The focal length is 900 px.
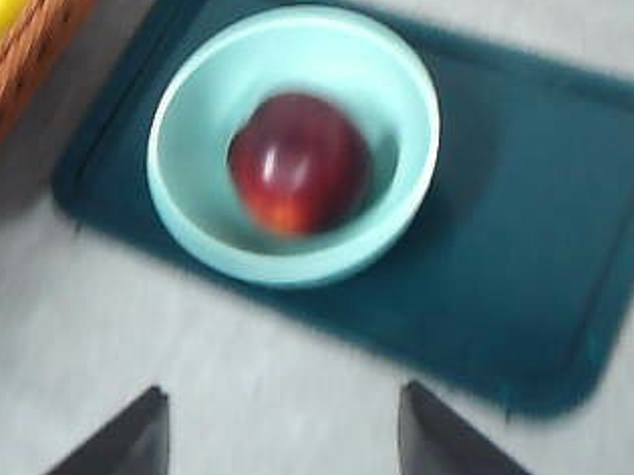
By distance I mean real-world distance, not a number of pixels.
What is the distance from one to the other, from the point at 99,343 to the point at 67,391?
25 mm

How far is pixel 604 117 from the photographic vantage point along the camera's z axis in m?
0.408

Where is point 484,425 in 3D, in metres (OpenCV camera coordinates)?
(0.067, 0.075, 0.372)

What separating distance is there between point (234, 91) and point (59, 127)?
10.7 cm

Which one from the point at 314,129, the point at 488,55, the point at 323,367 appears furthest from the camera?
the point at 488,55

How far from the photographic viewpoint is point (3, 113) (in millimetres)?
439

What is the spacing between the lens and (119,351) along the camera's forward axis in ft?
1.339

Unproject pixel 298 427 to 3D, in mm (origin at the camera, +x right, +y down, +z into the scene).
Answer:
(-8, 79, 383)

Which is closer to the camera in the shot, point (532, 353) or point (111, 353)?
point (532, 353)

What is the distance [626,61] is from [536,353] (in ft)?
0.478

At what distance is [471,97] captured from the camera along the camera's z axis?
0.424 meters

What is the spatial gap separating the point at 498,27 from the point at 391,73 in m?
0.087

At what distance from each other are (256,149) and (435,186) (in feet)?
0.300

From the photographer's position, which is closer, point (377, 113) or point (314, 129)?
point (314, 129)

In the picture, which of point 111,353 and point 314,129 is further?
point 111,353

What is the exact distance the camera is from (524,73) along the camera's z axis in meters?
0.422

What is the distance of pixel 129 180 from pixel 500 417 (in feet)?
0.667

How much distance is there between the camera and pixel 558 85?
0.417m

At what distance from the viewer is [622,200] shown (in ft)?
1.291

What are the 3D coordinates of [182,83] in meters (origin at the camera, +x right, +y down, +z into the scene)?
(-0.058, -0.067, 0.386)

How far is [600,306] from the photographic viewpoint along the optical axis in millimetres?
375

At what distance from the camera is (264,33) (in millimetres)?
392

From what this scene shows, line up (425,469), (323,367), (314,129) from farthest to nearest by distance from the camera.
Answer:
(323,367) > (314,129) > (425,469)
